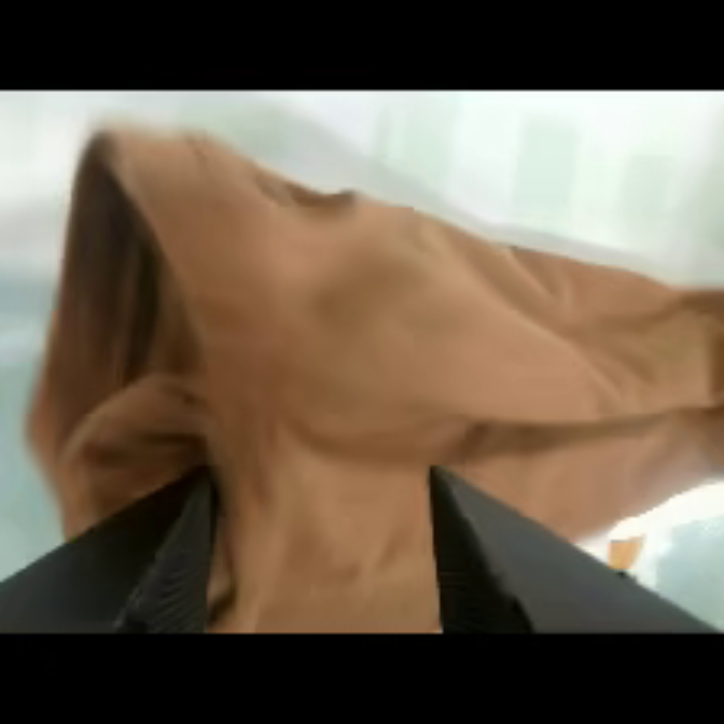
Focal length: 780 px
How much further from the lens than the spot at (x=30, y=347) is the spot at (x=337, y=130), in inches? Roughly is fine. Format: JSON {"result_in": 2}
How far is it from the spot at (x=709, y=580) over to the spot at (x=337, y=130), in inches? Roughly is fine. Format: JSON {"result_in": 17}
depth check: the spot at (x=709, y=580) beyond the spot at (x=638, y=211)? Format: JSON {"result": true}
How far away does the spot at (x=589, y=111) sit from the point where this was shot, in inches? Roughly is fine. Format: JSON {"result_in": 14}
